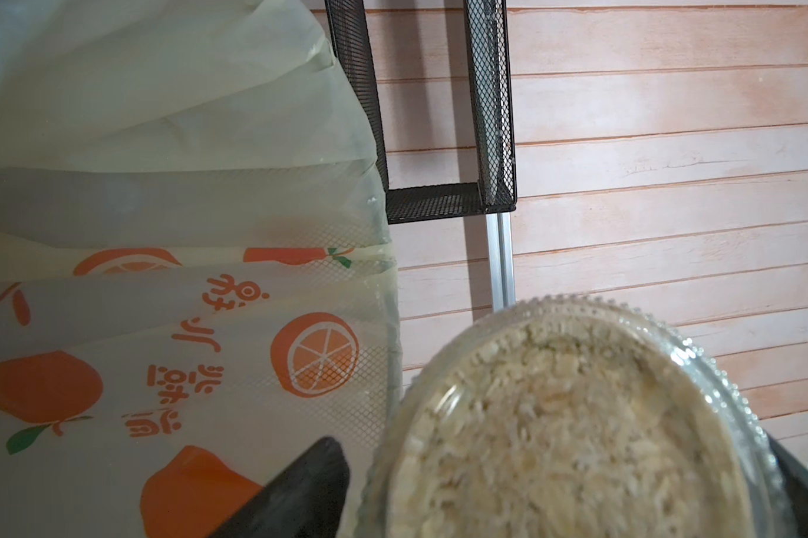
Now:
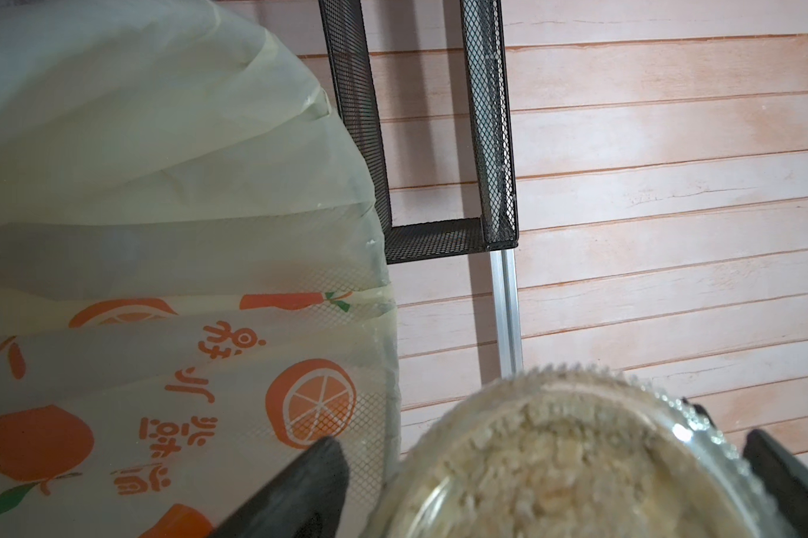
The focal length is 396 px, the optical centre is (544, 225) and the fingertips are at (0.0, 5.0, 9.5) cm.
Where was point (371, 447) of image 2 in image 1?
[374, 397]
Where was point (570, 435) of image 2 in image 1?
[567, 351]
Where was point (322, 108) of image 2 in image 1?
[326, 59]
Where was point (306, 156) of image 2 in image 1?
[309, 109]
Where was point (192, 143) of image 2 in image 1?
[197, 89]
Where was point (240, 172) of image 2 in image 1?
[243, 122]
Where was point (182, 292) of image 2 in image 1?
[185, 243]
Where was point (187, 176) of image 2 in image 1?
[190, 124]
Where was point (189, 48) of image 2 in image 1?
out of view
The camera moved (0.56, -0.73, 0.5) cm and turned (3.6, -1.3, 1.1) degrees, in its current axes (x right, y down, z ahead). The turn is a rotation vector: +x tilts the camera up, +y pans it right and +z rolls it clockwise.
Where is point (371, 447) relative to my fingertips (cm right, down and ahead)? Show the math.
Same point in image 1: (374, 397)
Lens distortion: small, but non-square pixels can throw off triangulation
Estimated depth: about 23.8 cm
Right of the camera: about -10.4 cm
Down from the camera: about 12.5 cm
From the fingertips = (right, down, depth) - fingertips = (-10.4, 12.5, 23.8) - (0.0, 5.0, 9.5) = (-10.4, 7.5, 14.3) cm
Between the fingers? no
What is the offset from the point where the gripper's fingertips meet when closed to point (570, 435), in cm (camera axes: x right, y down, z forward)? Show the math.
Same point in image 1: (567, 351)
Lens distortion: small
Corrected for the turn = (567, 351) rotated by (-3.6, 1.3, -1.1) degrees = (579, 379)
Disparity in y = 379 - 435 = -56 px
Pixels from centre = 379 - 225 = 154 px
Depth = (focal length * move down - pixels from centre * move ahead) / disparity = (396 * (-0.73) - 154 * 0.5) / (-56) = (-289.08 - 77) / (-56) = -366.08 / (-56) = 6.5 cm
Right of the camera: about 0.4 cm
Down from the camera: about 3.3 cm
From the fingertips = (right, down, depth) - fingertips = (0.4, 3.3, 6.5) - (0.0, 5.0, 9.5) = (0.4, -1.7, -3.0) cm
Between the fingers? no
